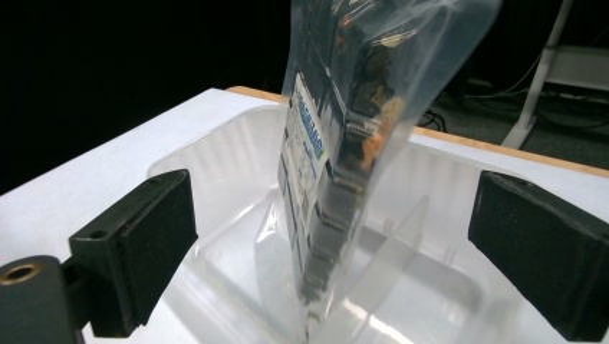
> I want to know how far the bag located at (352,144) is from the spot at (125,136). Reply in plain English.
Straight-line distance, the bag located at (352,144) to the spot at (125,136): 486 mm.
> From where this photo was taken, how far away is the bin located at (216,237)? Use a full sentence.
The distance from the camera to the bin located at (216,237) comes out to 295 mm.
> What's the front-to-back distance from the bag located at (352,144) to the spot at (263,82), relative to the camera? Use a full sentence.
Measured from the camera, the spot at (263,82) sits behind the bag located at (352,144) by 1487 mm.
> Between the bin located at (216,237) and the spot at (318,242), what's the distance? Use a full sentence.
In the real scene, the bin located at (216,237) and the spot at (318,242) are separated by 174 mm, point to point.
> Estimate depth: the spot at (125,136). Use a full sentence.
The camera is separated from the spot at (125,136) by 489 mm.
